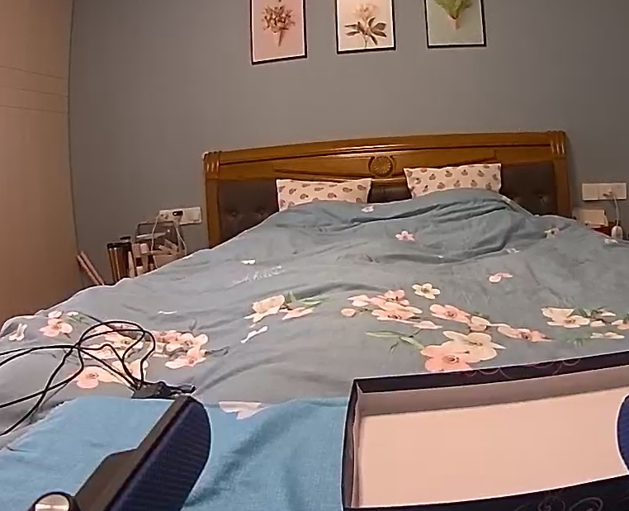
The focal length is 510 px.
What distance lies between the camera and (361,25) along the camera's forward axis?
2.358 meters

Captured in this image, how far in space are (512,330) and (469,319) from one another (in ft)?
0.369

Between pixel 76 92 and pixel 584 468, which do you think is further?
pixel 76 92

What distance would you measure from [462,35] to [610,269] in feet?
5.201

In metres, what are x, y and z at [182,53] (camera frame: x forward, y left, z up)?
(2.557, 0.752, 1.079)

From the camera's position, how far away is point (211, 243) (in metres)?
2.575

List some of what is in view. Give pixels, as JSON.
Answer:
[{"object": "floral duvet", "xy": [408, 284]}, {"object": "black cable", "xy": [53, 375]}]

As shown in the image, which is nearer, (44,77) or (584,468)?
(584,468)

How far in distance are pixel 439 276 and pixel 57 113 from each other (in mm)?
2485

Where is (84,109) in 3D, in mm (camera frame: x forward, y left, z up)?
(2724, 1400, 842)

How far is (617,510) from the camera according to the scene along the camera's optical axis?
9.23 inches

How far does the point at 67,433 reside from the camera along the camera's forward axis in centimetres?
41.0

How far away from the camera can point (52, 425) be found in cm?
42.5

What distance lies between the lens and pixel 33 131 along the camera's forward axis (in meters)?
2.447

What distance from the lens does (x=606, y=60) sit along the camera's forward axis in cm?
213.8

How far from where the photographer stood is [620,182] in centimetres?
223.1

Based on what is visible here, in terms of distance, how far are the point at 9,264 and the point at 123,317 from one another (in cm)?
160.6

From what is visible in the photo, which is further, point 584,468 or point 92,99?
point 92,99
